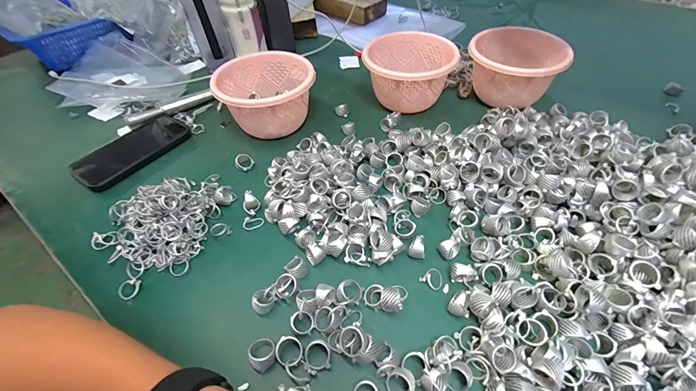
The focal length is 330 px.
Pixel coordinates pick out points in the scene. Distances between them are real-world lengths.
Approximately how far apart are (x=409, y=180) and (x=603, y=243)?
0.222 metres

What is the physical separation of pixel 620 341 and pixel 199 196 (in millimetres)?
473

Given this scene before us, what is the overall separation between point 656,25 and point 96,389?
44.56 inches

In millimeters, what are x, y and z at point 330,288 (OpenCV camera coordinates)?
(-18, 94, 332)

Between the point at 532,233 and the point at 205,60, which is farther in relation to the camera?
the point at 205,60

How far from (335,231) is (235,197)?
0.496ft

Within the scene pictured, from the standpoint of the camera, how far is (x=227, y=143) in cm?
53.7

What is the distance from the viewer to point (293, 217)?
0.393 metres

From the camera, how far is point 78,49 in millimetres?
696

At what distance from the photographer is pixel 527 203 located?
38.6cm

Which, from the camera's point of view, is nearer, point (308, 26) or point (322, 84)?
point (322, 84)

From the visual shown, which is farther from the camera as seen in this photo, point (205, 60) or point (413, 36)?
point (205, 60)

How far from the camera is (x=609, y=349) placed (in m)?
0.283

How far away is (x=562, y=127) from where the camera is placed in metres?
0.438

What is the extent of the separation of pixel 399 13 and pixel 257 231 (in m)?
0.696

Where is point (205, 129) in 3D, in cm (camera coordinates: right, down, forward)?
(-23.7, -11.1, 55.9)

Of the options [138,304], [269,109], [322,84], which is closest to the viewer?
[138,304]

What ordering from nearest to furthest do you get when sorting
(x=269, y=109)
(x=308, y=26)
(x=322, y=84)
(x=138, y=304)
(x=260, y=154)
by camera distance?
(x=138, y=304) < (x=269, y=109) < (x=260, y=154) < (x=322, y=84) < (x=308, y=26)

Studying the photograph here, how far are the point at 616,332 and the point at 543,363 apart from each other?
0.287ft

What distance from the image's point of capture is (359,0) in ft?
2.604

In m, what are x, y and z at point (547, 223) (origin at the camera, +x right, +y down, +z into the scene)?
(0.227, 0.032, 0.370)

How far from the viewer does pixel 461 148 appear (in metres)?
0.421

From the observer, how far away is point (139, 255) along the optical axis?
38.4 centimetres
